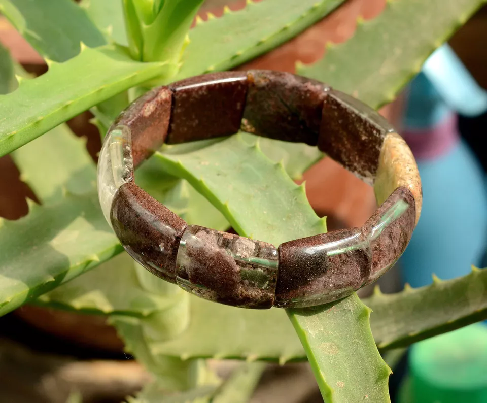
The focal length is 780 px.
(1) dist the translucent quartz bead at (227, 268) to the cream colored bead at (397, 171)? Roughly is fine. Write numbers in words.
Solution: five centimetres
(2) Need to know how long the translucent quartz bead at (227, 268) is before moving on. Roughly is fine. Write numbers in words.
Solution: two centimetres
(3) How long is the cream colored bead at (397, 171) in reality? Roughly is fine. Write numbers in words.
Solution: two centimetres
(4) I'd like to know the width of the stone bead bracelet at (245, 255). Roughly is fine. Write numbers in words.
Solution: seven centimetres
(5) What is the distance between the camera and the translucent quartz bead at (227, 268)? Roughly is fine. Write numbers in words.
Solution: fifteen centimetres
